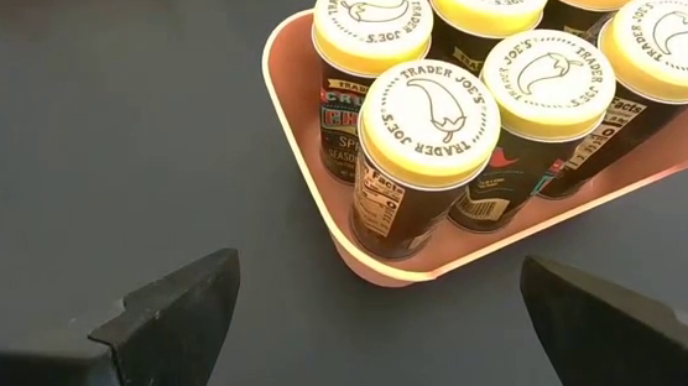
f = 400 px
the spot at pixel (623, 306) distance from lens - 7cm
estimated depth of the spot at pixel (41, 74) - 28cm
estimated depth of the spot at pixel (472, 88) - 14cm
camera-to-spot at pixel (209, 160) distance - 25cm
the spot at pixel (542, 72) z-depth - 15cm
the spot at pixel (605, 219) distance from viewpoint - 25cm
